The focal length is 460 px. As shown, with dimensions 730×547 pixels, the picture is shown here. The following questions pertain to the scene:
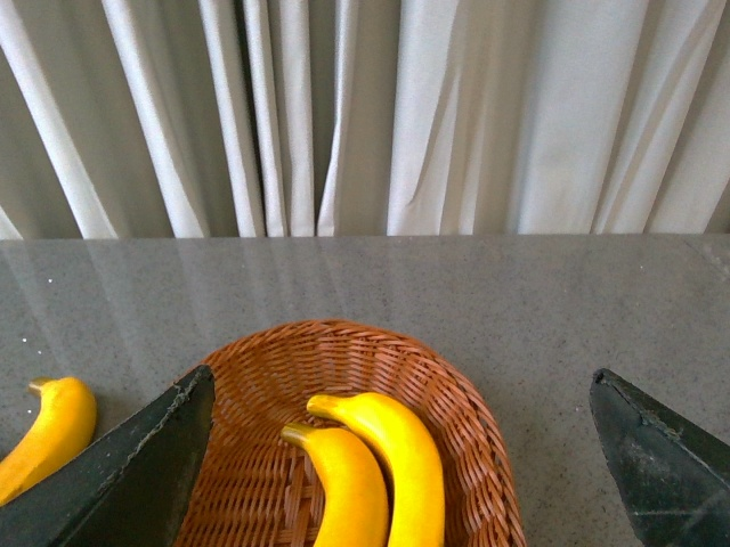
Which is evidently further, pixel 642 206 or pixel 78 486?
pixel 642 206

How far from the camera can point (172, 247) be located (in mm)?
636

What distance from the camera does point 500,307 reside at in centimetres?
50.9

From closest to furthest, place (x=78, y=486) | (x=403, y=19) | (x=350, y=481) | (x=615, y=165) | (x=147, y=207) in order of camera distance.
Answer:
1. (x=78, y=486)
2. (x=350, y=481)
3. (x=403, y=19)
4. (x=615, y=165)
5. (x=147, y=207)

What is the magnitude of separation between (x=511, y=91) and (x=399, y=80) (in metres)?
0.137

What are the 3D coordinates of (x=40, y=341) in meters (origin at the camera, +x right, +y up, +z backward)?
(-0.342, -0.066, -0.474)

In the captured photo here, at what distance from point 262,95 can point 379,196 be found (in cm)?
20.2

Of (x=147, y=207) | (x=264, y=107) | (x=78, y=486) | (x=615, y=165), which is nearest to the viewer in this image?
(x=78, y=486)

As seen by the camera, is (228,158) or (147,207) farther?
(147,207)

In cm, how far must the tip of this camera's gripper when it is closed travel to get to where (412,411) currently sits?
23.9

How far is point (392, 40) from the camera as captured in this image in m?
0.515

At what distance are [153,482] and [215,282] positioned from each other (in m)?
0.511

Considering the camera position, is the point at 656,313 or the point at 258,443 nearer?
the point at 258,443

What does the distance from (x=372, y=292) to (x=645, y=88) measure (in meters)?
0.392

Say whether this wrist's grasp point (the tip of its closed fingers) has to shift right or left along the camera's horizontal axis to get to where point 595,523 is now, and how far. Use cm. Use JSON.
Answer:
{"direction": "right", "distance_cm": 14.8}

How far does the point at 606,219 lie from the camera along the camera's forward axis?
624 millimetres

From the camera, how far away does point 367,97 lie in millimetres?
549

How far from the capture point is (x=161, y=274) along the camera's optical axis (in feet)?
1.898

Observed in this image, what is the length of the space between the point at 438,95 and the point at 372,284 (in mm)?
232

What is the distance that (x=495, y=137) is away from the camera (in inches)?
22.52

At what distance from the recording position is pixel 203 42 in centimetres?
52.6

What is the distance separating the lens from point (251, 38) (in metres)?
0.491

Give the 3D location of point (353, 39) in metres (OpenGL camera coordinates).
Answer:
(-0.013, 0.262, -0.493)

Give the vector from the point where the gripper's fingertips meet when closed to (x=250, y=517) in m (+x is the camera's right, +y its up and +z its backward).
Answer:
(-0.083, -0.135, -0.196)

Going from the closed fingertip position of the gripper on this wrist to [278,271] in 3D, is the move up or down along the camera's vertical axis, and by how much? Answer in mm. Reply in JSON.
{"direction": "up", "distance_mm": 32}

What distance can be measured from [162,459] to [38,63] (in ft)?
2.021

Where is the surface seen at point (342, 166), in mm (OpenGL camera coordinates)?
(-29, 144, -582)
